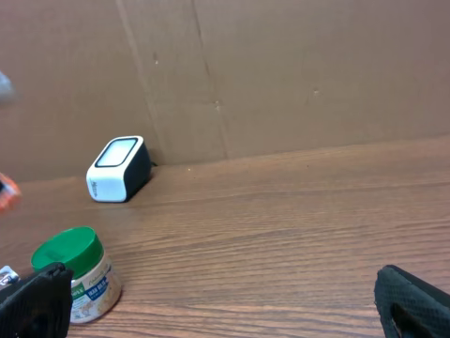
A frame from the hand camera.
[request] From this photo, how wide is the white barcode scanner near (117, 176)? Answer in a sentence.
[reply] To fit around the white barcode scanner near (117, 176), the fingers should spread 141 mm.
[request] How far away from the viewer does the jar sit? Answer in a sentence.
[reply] The camera is separated from the jar by 313 mm.
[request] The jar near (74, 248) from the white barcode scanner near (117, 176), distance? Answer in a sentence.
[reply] A straight line from the jar near (74, 248) to the white barcode scanner near (117, 176) would be 249 mm long.
